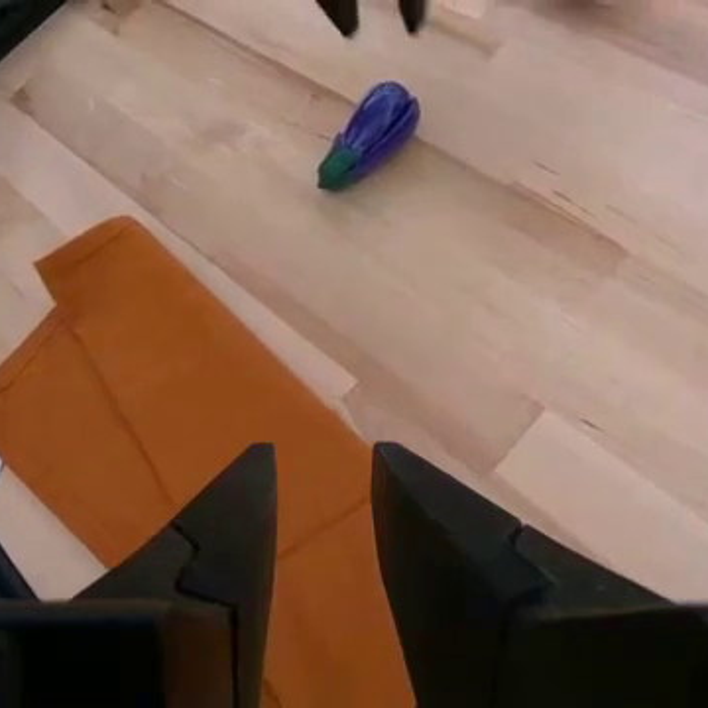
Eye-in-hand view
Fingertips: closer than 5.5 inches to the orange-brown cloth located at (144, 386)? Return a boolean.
False
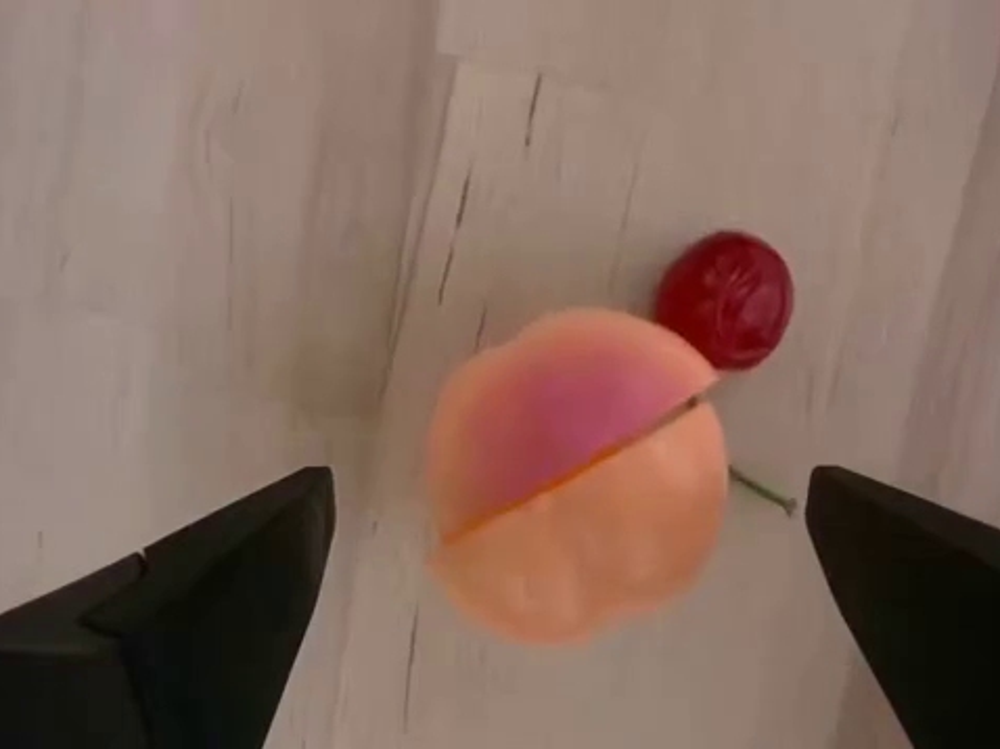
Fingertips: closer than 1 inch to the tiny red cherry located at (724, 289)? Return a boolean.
False
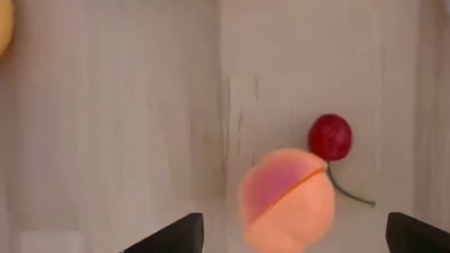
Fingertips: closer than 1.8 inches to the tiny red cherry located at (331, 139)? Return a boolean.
False
